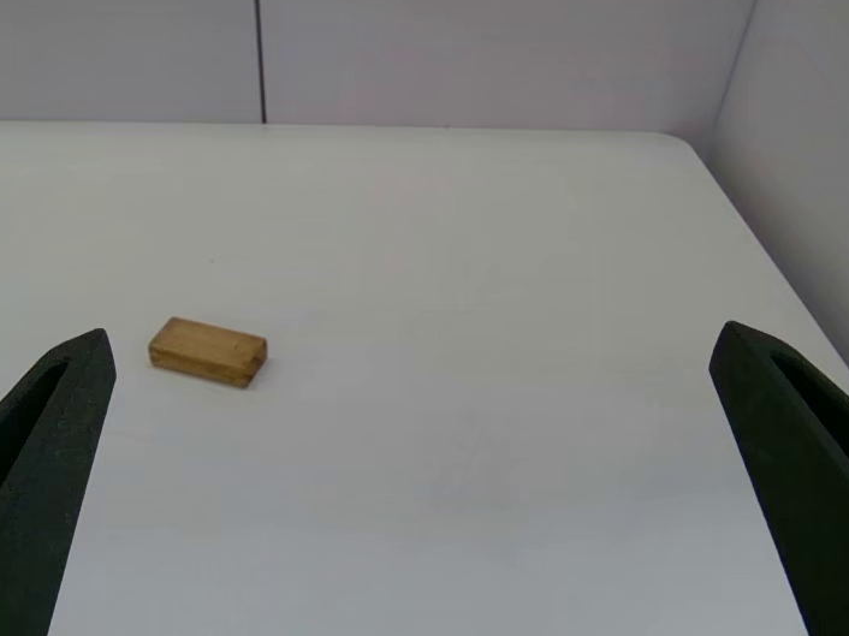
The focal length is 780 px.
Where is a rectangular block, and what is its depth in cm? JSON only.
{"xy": [207, 350], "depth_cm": 39.9}
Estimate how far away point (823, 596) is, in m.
0.09
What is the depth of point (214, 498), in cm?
34.3
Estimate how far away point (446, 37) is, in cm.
60.2
